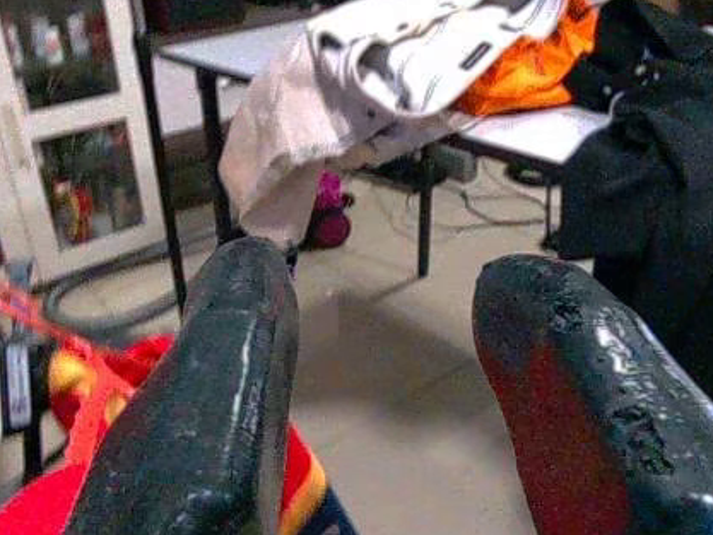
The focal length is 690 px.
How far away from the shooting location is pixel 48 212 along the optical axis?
5.415ft

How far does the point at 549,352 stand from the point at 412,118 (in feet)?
2.18

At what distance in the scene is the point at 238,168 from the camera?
97.8cm

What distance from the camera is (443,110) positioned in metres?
0.72

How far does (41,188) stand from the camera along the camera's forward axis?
5.323ft

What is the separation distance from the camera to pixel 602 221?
0.62 metres

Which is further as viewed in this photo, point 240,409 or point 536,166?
point 536,166

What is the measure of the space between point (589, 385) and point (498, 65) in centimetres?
75.1

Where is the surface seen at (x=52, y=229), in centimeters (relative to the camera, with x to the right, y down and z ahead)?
(-75.4, -9.3, 167.1)

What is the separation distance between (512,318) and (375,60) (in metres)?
0.71

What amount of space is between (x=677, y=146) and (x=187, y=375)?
2.002 ft

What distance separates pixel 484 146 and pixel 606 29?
21.8 centimetres

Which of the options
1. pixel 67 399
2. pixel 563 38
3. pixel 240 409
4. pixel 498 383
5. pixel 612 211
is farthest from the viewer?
pixel 563 38

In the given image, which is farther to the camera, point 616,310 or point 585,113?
point 585,113

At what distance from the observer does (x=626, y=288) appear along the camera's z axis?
62.8 cm

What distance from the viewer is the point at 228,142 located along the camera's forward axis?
99.3cm

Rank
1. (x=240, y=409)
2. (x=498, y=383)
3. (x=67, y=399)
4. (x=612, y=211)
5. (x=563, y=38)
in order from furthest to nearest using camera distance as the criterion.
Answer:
(x=563, y=38)
(x=612, y=211)
(x=67, y=399)
(x=498, y=383)
(x=240, y=409)

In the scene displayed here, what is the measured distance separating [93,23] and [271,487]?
171.6 cm

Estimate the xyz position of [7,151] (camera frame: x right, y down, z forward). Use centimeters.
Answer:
(-80.6, -26.8, 154.2)

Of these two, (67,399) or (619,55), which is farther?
(619,55)

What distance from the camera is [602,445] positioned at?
6.6 centimetres

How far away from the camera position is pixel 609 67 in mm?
778

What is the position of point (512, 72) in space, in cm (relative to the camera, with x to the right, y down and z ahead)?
(17.7, -22.3, 77.8)
